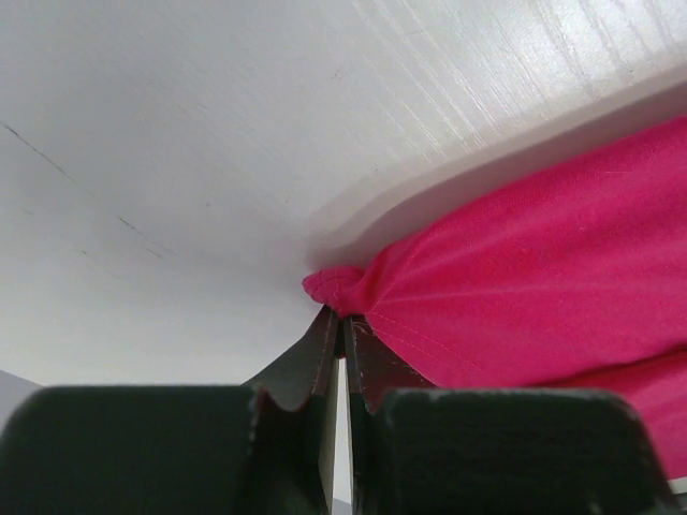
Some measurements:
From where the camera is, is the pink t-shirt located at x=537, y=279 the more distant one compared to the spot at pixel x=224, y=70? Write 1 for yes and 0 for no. 1
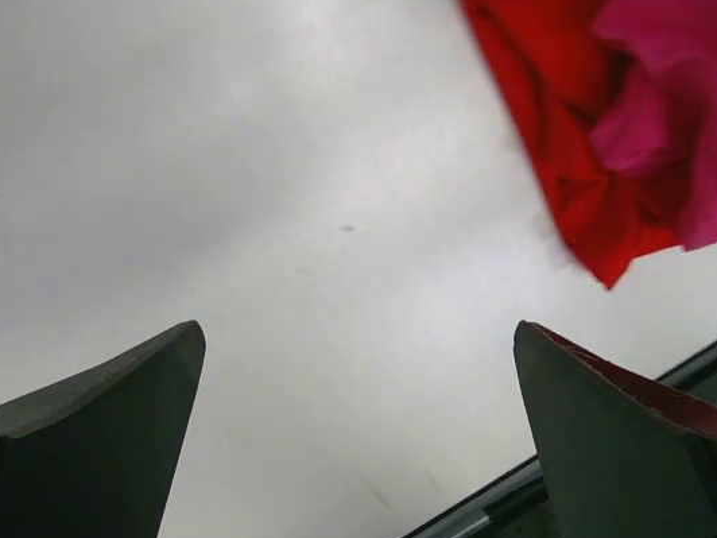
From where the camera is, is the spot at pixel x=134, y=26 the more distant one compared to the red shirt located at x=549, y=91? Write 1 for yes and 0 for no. 0
